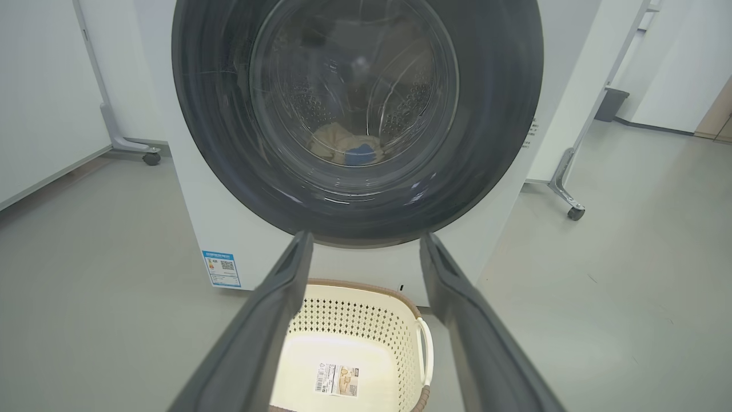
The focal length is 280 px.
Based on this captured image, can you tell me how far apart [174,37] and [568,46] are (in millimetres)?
483

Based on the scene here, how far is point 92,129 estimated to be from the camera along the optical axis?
1.012 m

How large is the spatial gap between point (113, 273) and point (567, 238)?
1.375 meters

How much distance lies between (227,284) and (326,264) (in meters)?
0.240

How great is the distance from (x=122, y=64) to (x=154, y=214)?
577 millimetres

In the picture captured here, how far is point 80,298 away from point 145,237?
0.218 metres

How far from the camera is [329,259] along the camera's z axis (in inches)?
22.20

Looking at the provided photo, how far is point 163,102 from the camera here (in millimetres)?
393

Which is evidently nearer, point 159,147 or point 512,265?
point 512,265

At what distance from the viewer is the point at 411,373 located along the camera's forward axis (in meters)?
0.447

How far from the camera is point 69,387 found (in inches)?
17.96

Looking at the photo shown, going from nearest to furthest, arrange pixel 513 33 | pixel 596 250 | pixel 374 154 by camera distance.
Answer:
pixel 513 33 < pixel 374 154 < pixel 596 250

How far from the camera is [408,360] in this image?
18.64 inches

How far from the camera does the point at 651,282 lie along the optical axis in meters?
0.809

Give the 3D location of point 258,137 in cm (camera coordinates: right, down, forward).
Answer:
(-16.4, -9.7, 43.0)

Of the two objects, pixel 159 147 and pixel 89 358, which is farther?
pixel 159 147

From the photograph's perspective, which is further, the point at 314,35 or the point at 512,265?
the point at 512,265

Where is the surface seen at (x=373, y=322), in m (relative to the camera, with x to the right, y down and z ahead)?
(0.017, 0.244, 0.554)

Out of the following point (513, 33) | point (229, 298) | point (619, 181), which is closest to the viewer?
point (513, 33)

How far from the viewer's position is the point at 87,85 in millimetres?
956

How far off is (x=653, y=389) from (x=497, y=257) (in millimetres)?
427

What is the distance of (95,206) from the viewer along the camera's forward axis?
0.885m

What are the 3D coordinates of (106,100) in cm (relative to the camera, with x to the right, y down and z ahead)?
(-99.8, -38.7, 103.5)
